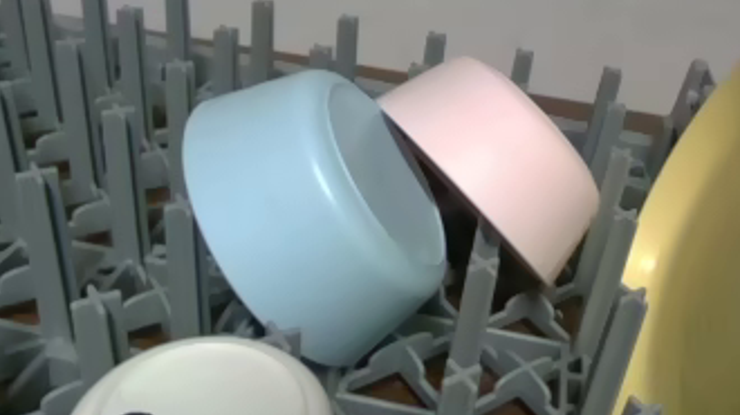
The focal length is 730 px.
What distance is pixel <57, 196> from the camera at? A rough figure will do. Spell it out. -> Twenty-nine centimetres
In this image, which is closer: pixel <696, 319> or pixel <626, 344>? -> Pixel <626, 344>
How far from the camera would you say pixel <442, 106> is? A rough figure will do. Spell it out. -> Thirty centimetres
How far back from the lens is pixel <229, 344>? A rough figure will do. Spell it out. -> Nineteen centimetres
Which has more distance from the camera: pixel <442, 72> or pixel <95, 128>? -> Pixel <95, 128>
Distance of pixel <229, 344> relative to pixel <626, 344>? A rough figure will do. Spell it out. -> Fourteen centimetres
